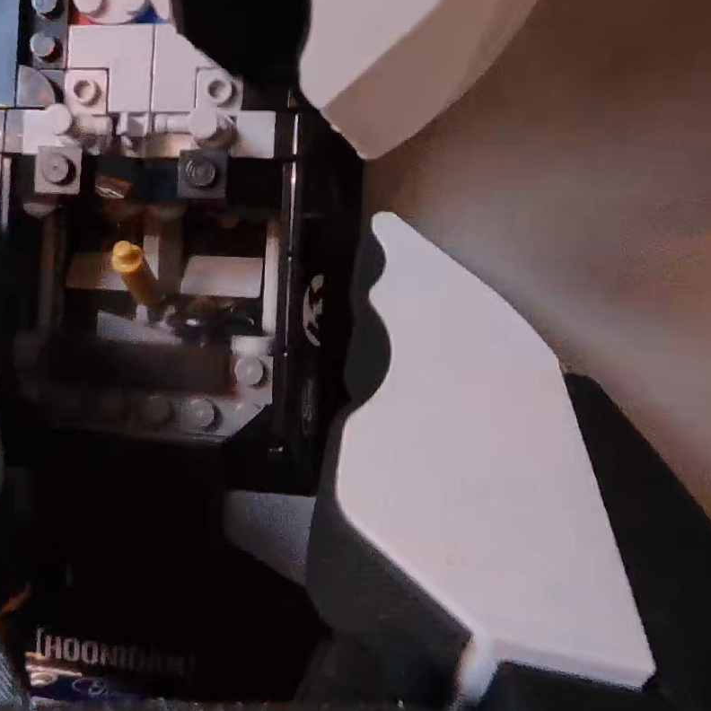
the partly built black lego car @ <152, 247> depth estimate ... 12.7 centimetres
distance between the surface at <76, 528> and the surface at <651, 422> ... 10.9 centimetres
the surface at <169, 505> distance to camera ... 12.4 centimetres
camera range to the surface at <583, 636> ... 7.1 centimetres
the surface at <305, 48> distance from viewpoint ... 8.4 centimetres
